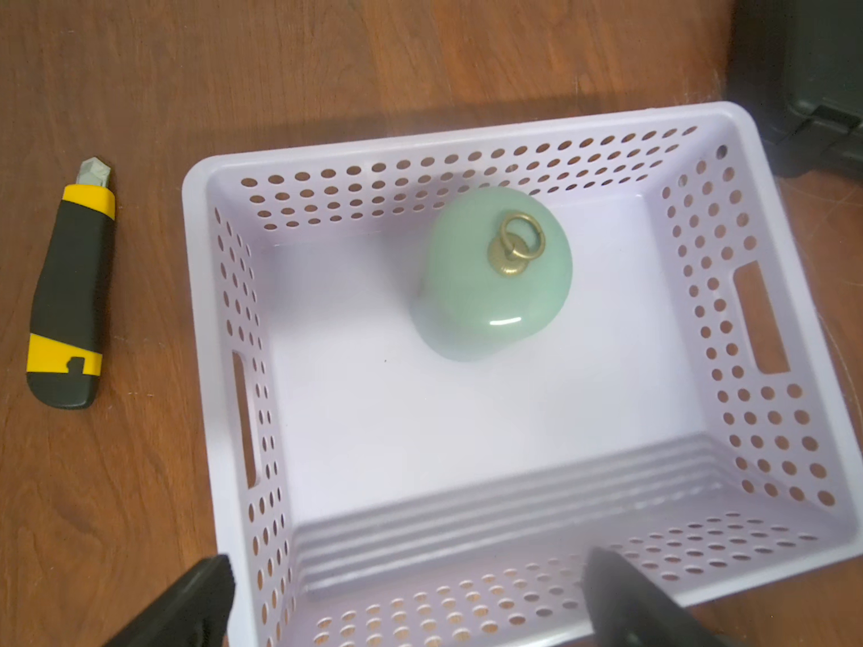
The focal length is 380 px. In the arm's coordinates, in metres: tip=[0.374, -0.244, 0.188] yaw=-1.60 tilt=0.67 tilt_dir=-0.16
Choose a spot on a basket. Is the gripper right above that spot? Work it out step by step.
Basket: pixel (464, 139)
Spot straight below the gripper: (387, 475)
Error right in the image ≈ 0.039 m
Error up in the image ≈ 0.181 m
Image right, in the arm's axes = (cos(yaw), sin(yaw)) = (cos(-1.60), sin(-1.60)) = (-0.029, -1.000)
Image up, in the arm's axes = (-sin(yaw), cos(yaw)) = (1.000, -0.029)
Move = error right · image right + error up · image up = 0.039 · (-0.029, -1.000) + 0.181 · (1.000, -0.029) = (0.180, -0.044) m
Target = tip + move = (0.374, -0.244) + (0.180, -0.044) = (0.554, -0.288) m
Length of the move = √(0.180² + (-0.044)²) = 0.185 m
Lined up (within 0.02 m)? 0.185 ≥ 0.02, so no
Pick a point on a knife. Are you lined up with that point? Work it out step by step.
Knife: pixel (70, 282)
Spot straight below the gripper: (387, 475)
Error right in the image ≈ -0.208 m
Error up in the image ≈ 0.117 m
Image right, in the arm's axes = (cos(yaw), sin(yaw)) = (cos(-1.60), sin(-1.60)) = (-0.029, -1.000)
Image up, in the arm's axes = (-sin(yaw), cos(yaw)) = (1.000, -0.029)
Move = error right · image right + error up · image up = -0.208 · (-0.029, -1.000) + 0.117 · (1.000, -0.029) = (0.123, 0.205) m
Target = tip + move = (0.374, -0.244) + (0.123, 0.205) = (0.497, -0.039) m
Length of the move = √(0.123² + 0.205²) = 0.239 m
Lined up (within 0.02 m)? 0.239 ≥ 0.02, so no
